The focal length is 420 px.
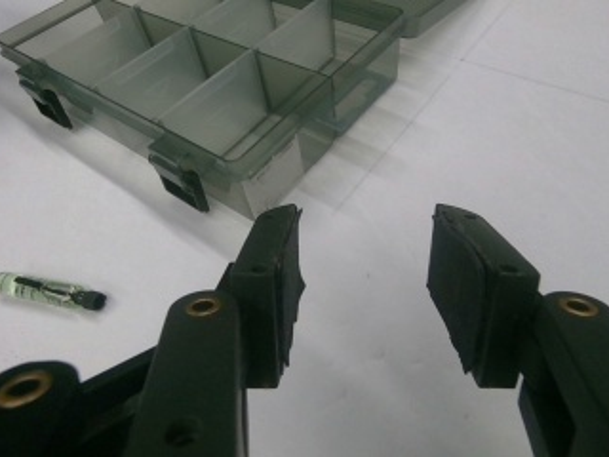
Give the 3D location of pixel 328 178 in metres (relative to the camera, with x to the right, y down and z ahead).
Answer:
(0.012, -0.025, 0.205)

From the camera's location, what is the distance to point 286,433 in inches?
5.57

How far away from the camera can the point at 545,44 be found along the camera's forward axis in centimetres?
24.4

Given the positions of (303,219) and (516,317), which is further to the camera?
(303,219)

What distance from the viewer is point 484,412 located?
0.446 ft

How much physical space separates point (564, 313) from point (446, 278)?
0.03 meters

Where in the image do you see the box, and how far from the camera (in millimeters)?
(231,111), 213 millimeters

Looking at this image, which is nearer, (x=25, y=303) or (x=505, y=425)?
(x=505, y=425)

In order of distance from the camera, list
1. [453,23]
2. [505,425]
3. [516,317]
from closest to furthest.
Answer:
[516,317] < [505,425] < [453,23]

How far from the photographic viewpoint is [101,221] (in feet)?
0.69

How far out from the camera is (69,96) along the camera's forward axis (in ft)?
0.74

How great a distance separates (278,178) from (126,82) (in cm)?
9.7

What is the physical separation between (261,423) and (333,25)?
0.22 m

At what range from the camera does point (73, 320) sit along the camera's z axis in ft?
0.59

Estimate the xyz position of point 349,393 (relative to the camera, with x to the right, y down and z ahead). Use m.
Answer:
(0.016, 0.058, 0.146)

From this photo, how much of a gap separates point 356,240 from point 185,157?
8.1 centimetres

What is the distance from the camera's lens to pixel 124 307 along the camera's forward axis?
17.9 centimetres

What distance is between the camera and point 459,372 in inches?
5.68
